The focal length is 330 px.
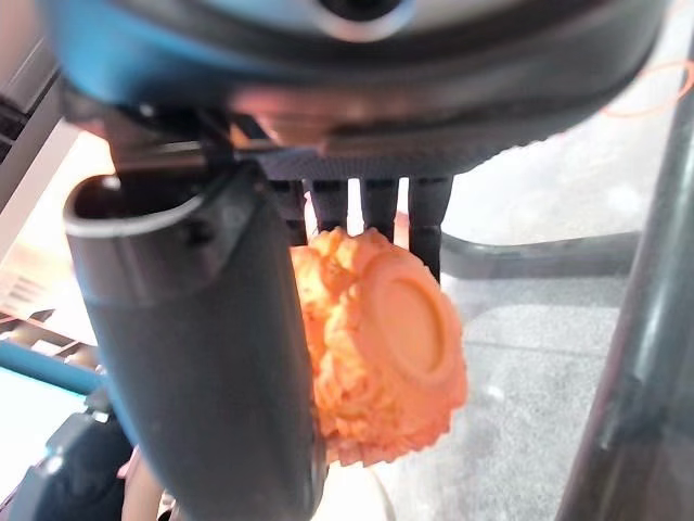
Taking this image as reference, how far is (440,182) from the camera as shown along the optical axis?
4.22 inches

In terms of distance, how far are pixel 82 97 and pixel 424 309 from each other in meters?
0.10

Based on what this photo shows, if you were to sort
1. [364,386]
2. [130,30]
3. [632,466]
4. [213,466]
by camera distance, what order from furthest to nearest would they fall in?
[632,466]
[364,386]
[213,466]
[130,30]

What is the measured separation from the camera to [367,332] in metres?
0.09

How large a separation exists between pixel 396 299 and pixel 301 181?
0.05m

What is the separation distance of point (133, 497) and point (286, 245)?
0.541ft

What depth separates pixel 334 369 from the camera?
0.09m

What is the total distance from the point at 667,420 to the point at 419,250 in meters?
0.12

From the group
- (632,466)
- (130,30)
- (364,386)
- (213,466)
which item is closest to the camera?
(130,30)

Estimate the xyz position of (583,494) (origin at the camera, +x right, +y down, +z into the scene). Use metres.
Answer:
(0.106, 0.099, 0.142)

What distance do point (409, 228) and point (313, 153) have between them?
0.07 m

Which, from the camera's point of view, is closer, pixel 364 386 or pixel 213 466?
pixel 213 466

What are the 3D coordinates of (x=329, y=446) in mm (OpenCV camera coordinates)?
(-4, 48, 88)

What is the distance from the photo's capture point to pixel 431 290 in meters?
0.11

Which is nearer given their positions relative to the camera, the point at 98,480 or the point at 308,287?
the point at 308,287

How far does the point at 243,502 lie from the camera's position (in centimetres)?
6.3

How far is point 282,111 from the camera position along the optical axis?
0.05 meters

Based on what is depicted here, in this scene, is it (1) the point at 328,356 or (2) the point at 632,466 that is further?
(2) the point at 632,466

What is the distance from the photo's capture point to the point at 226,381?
52 mm

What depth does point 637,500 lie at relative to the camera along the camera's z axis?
125 millimetres

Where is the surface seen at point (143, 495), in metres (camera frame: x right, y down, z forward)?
(-0.094, 0.105, 0.152)

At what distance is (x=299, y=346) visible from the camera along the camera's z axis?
2.63 inches
